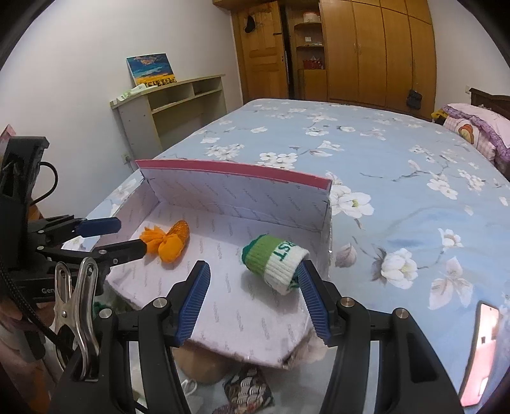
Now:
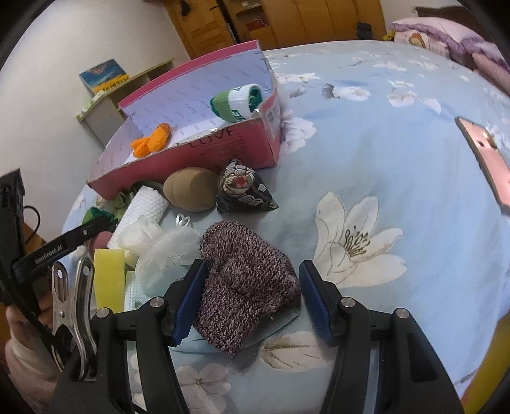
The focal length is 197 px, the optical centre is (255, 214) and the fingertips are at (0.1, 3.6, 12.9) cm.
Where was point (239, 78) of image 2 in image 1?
[287, 207]
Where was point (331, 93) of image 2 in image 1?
[379, 268]
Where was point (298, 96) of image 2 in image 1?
[346, 268]
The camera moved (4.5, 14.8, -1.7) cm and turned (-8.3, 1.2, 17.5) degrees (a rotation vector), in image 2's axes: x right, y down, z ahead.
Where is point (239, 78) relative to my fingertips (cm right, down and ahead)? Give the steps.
Same point in image 1: (287, 207)
Lens distortion: too large to triangulate
Depth by eye: about 23.4 cm
Right of the camera: about -2.3 cm
Down from the camera: about -19.6 cm
From the fingertips = (right, down, depth) - fingertips = (-2.3, -19.6, 23.4) - (0.1, 3.6, 12.9) = (-2.4, -23.2, 10.5) cm
If I closed now, would that point be between the fingertips? no
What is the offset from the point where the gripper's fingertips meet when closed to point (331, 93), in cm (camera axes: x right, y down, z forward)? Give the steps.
Same point in image 1: (379, 268)
Lens distortion: too large to triangulate
Depth by eye: about 20.6 cm
Right of the camera: about 9.9 cm
Down from the camera: about -15.6 cm
From the fingertips = (right, down, depth) - fingertips = (9.9, -15.6, 20.6) - (0.1, 3.6, 12.9) = (9.8, -19.2, 7.7) cm
If I closed now, would that point be between the fingertips? no
